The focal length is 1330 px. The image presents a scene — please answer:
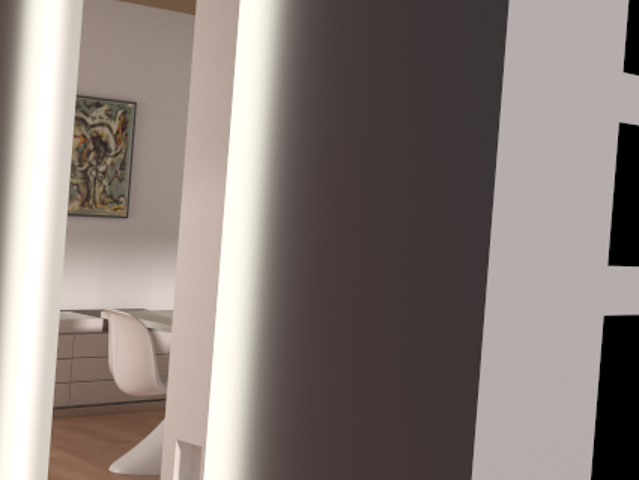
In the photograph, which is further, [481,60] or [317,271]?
[317,271]

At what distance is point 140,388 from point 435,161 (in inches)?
194

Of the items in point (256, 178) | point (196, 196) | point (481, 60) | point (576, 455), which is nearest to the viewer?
point (481, 60)

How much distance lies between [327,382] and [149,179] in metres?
7.17

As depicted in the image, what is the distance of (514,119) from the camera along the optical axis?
87.0 inches

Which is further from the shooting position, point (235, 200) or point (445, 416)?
point (235, 200)

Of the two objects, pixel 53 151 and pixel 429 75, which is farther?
pixel 53 151

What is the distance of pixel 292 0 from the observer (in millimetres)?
2570

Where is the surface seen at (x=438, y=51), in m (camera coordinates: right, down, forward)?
(0.20, -0.32, 2.29)

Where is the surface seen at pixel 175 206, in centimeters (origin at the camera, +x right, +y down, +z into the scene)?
(-102, -24, 967)

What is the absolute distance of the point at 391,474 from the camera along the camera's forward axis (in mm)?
2344

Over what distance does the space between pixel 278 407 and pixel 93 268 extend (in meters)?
6.84

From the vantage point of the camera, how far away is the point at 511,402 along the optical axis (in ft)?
7.43

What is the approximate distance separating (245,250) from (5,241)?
0.90 m

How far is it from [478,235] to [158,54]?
7.50 metres

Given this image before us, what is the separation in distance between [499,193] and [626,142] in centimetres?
37

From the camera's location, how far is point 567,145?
7.59 feet

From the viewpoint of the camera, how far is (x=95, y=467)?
719 centimetres

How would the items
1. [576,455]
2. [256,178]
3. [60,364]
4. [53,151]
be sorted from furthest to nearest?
[60,364]
[53,151]
[256,178]
[576,455]

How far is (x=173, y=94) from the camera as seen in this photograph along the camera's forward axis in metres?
9.58

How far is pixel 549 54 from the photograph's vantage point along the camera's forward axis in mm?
2258

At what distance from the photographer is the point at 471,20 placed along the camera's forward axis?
7.33 ft

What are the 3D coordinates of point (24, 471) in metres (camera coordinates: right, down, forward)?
(-0.70, 0.55, 3.29)
